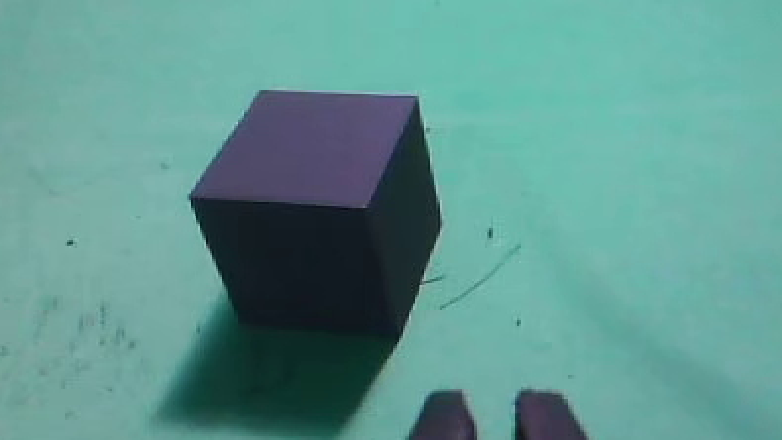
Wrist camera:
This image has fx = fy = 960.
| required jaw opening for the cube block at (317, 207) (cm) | 8.4 |
